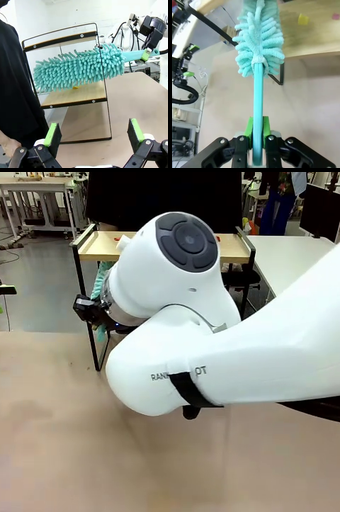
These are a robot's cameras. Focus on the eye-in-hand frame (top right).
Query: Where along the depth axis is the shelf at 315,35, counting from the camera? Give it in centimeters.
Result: ~24.0 centimeters
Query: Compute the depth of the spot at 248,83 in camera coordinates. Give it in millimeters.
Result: ~497 millimeters
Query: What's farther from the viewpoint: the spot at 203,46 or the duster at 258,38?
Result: the spot at 203,46
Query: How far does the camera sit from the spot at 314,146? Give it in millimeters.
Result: ~305 millimeters
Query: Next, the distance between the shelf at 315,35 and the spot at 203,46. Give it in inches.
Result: ~109.9 inches
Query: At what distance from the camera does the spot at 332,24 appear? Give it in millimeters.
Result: ~224 millimeters
